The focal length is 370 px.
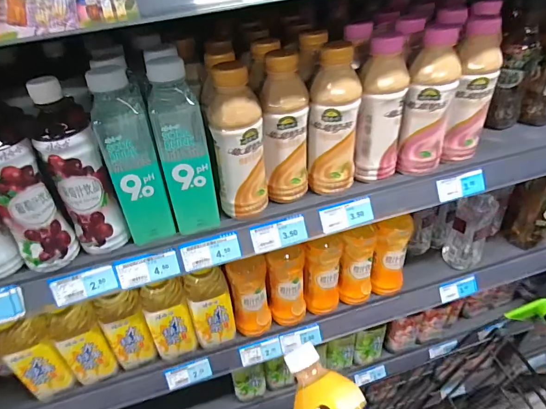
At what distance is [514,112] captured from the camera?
0.668 m

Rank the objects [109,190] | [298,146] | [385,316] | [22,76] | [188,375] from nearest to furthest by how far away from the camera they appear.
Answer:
[109,190], [298,146], [22,76], [188,375], [385,316]

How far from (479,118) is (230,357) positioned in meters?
0.565

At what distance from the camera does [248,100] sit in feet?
1.386

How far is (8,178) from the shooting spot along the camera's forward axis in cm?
36.3

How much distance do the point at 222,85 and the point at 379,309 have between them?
0.561 meters

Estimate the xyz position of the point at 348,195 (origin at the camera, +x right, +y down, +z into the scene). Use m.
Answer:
(0.107, -0.012, 0.538)

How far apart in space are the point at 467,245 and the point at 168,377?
2.031ft

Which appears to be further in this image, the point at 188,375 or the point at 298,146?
the point at 188,375

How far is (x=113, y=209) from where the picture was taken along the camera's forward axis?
44.0 centimetres

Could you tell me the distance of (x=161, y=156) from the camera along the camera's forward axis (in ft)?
1.348

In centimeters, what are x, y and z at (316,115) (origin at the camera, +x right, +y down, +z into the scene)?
(5.4, -11.3, 47.6)

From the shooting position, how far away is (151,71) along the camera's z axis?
1.257ft

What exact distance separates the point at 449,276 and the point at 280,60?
58.2 centimetres

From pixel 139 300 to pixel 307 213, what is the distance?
29.3 cm

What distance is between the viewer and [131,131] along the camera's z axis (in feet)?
1.280

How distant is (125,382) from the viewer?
2.056 feet

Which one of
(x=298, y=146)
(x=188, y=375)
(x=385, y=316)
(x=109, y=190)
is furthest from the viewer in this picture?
(x=385, y=316)

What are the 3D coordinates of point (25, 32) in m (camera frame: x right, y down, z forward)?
(-0.198, -0.138, 0.278)

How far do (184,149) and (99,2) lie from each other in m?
0.165

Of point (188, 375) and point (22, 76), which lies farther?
point (188, 375)

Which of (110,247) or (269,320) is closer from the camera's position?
(110,247)

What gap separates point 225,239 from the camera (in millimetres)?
490
